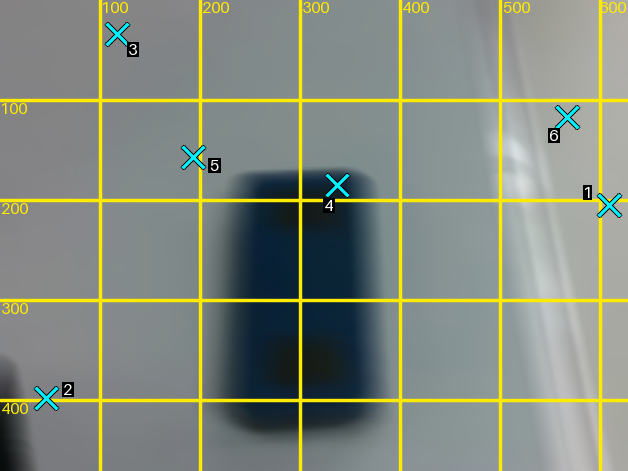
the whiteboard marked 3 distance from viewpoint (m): 0.476
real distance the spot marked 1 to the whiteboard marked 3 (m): 0.267
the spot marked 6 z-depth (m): 0.452
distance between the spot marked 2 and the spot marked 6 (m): 0.281
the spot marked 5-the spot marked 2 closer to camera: spot marked 2
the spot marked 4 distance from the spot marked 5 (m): 0.086
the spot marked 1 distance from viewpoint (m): 0.421
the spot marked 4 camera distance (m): 0.384
